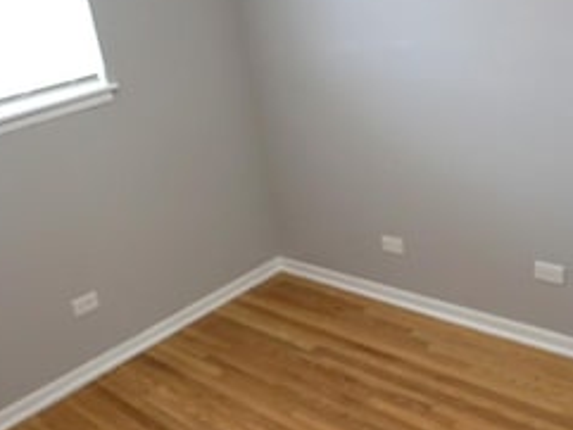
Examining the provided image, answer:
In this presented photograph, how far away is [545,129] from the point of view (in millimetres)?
2454

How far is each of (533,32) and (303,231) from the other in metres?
1.64

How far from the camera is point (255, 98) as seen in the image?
349cm

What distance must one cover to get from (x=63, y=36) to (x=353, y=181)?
143cm

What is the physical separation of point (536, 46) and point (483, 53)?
21 cm

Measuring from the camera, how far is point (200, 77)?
10.7 ft

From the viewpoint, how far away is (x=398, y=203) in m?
3.07

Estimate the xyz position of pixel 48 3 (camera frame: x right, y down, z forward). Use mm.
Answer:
(-956, -836, 2795)

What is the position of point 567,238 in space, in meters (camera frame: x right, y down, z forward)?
(1.10, 0.10, 2.53)

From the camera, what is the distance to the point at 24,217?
8.90 ft

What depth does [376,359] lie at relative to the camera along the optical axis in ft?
9.24

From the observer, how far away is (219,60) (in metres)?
3.33

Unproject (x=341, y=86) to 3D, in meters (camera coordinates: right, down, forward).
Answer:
(0.26, -0.57, 3.08)

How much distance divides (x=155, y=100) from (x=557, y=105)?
5.66 ft

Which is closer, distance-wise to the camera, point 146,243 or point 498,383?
point 498,383

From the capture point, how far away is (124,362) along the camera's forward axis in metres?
3.06

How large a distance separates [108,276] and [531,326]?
1892mm

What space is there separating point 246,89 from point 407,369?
5.44 ft

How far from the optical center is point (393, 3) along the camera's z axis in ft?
9.03

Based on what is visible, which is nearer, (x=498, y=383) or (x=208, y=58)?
(x=498, y=383)

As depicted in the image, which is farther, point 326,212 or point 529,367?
point 326,212
